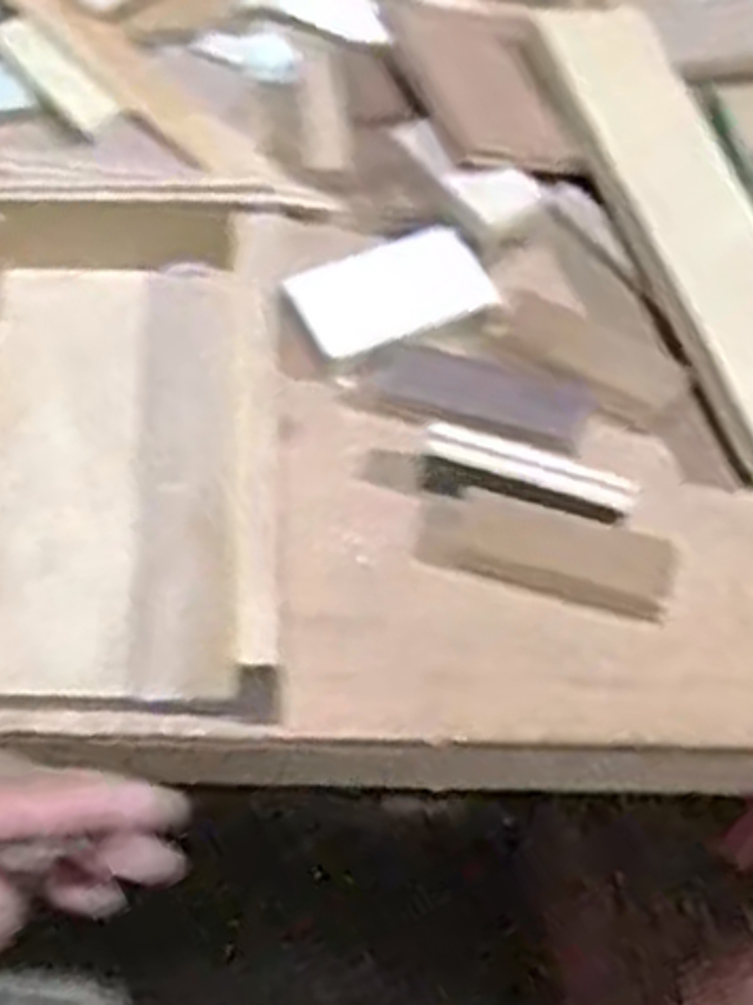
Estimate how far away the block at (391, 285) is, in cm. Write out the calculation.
Opposite edges: (301, 324), (479, 260)
Real size ≈ 7.9 cm
Apparent size = √((479 − 301)² + (324 − 260)²) = 189 px
Focal length ≈ 1410 px
Distance from the camera = focal length × real size / apparent size = 1410 × 7.9 / 189 = 58.9 cm
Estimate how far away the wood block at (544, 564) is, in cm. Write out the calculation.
Opposite edges: (420, 518), (673, 583)
Real size ≈ 9.8 cm
Apparent size = √((673 − 420)² + (583 − 518)²) = 261 px
Distance from the camera = focal length × real size / apparent size = 1410 × 9.8 / 261 = 52.9 cm
